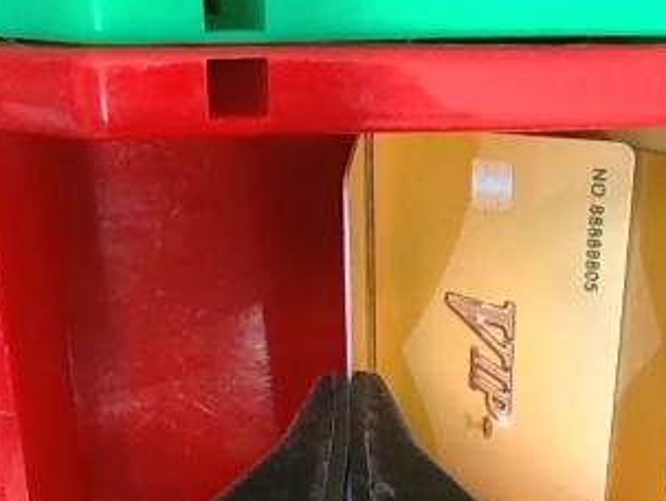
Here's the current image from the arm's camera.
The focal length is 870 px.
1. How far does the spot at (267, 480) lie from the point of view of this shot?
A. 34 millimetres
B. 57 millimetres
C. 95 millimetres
C
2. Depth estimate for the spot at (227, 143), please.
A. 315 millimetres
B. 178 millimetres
B
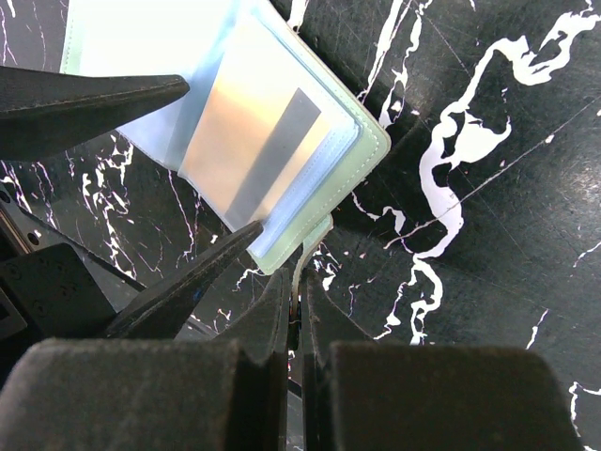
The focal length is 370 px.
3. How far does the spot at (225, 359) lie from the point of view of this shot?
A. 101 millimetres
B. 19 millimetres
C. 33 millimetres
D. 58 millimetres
C
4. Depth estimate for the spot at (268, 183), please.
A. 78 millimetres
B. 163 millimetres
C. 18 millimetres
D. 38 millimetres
B
